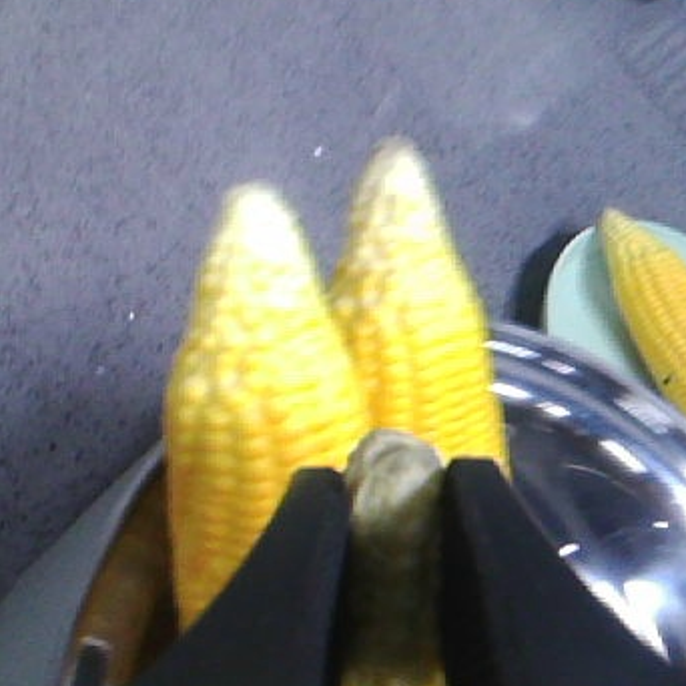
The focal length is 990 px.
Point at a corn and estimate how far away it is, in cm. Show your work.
Pixel: (263, 402)
Edge pixels: (166, 408), (364, 400)
Apparent span = √((364 - 166)² + (408 - 400)²) = 198 px
Real span ≈ 3.9 cm
Distance from the camera = focal length · real span / apparent span = 990 · 3.9 / 198 = 19.5 cm
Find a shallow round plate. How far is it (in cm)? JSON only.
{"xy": [580, 311], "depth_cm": 51.6}
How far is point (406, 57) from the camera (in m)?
0.590
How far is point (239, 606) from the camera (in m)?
0.084
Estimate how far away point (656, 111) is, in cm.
70.8
